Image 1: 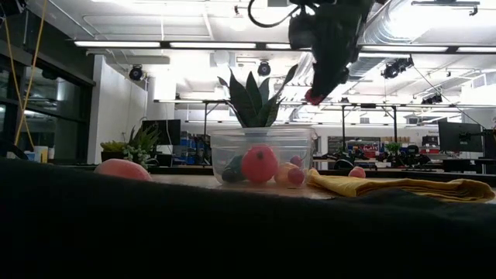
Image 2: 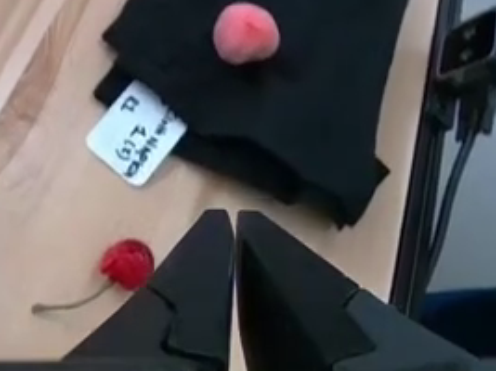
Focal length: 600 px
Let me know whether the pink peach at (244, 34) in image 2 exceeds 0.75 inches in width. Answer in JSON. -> {"result": true}
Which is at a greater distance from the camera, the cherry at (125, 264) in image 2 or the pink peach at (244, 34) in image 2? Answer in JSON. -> {"result": "pink peach"}
